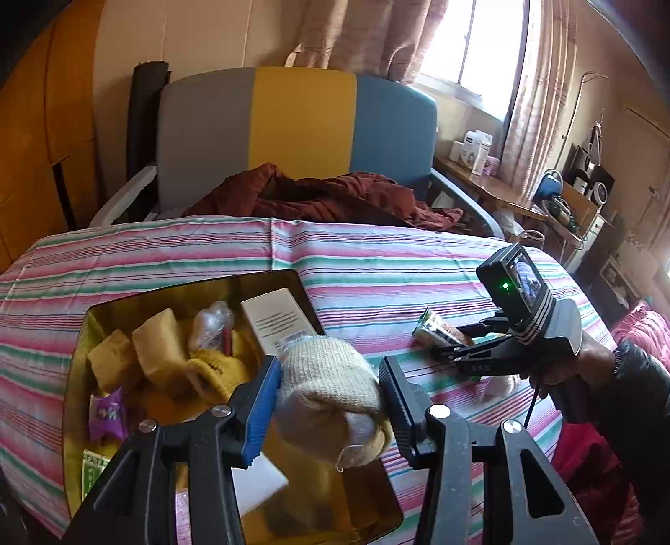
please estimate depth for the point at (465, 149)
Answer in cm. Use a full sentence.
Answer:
The point at (465, 149) lies at roughly 109.0 centimetres from the camera.
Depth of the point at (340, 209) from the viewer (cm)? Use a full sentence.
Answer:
The distance between the camera and the point at (340, 209) comes out to 56.7 centimetres.
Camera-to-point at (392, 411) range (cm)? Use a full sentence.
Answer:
The point at (392, 411) sits 8.9 centimetres from the camera.
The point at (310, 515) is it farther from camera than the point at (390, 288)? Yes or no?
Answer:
No
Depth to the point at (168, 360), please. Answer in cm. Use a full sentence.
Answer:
The camera is separated from the point at (168, 360) by 19.2 centimetres.
